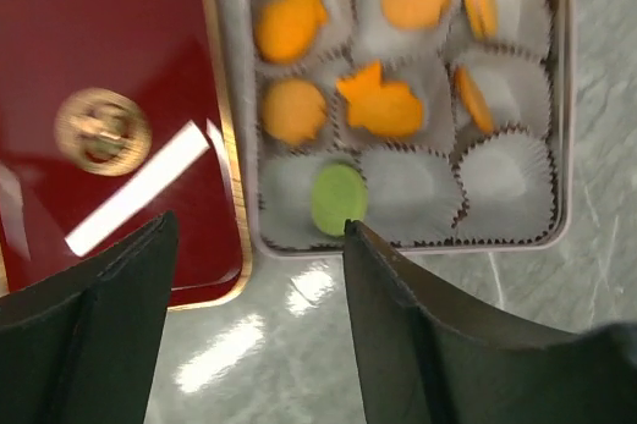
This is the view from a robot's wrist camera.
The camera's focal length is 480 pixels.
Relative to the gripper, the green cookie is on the right.
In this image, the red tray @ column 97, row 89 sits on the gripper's left.
